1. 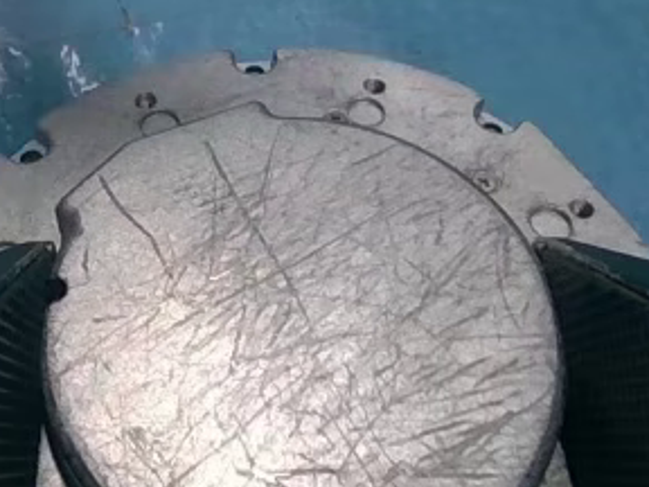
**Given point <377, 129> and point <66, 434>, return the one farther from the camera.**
The more distant is point <377, 129>.

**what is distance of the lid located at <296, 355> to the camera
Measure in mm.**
Approximately 91 mm.

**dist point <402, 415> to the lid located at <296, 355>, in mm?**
About 12 mm.

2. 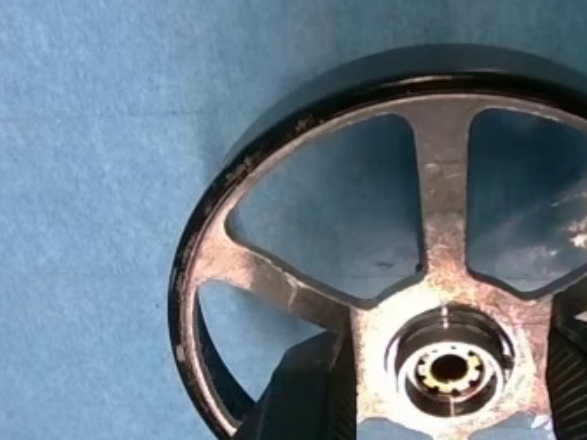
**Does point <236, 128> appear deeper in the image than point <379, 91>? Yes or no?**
yes

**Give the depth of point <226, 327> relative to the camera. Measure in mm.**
139 mm, roughly.

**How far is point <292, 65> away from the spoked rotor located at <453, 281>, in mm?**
Straight line: 46 mm.

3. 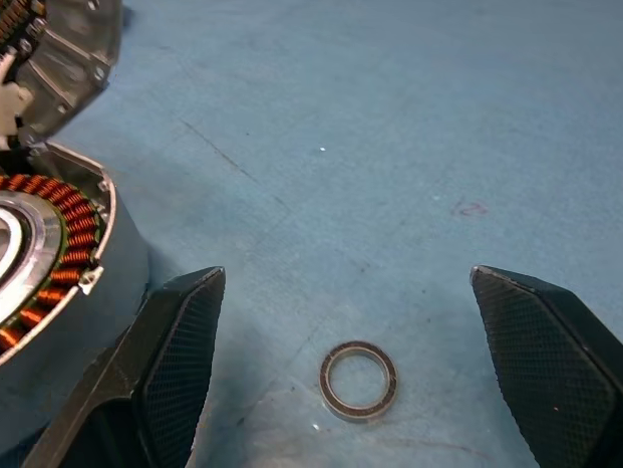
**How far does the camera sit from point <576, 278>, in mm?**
Its depth is about 124 mm.

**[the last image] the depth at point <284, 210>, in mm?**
The camera is 148 mm from point <284, 210>.

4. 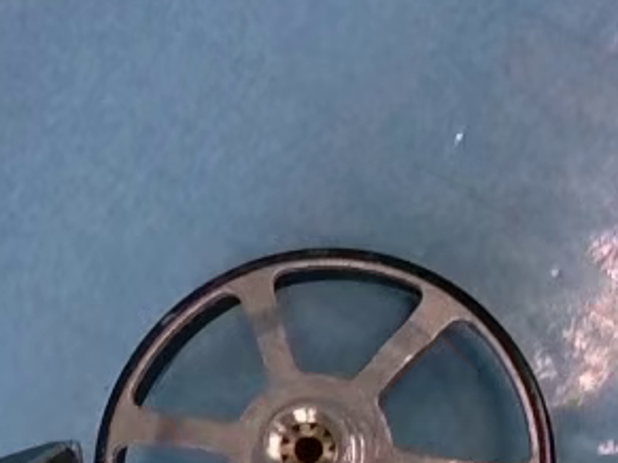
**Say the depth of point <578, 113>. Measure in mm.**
I'd say 178 mm.

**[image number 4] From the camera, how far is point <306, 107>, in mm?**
Close to 180 mm.

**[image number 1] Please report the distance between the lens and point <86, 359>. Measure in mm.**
Point <86, 359> sits about 90 mm away.

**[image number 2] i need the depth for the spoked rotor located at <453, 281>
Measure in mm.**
Estimated at 92 mm.

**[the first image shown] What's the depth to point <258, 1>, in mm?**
Maybe 192 mm.

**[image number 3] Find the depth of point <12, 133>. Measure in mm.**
121 mm or so.

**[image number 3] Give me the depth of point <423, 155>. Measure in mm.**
Maybe 165 mm.

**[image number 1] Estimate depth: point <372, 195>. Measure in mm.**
Around 103 mm.

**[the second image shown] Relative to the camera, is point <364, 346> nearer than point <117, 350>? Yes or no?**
yes

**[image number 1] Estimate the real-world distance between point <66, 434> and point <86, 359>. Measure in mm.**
Around 8 mm, point to point.

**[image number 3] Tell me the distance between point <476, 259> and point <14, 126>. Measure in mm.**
approx 153 mm

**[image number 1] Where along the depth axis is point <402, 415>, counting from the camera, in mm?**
That's 89 mm.

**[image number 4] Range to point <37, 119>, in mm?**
I'd say 185 mm.

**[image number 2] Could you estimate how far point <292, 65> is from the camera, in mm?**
I'd say 115 mm.

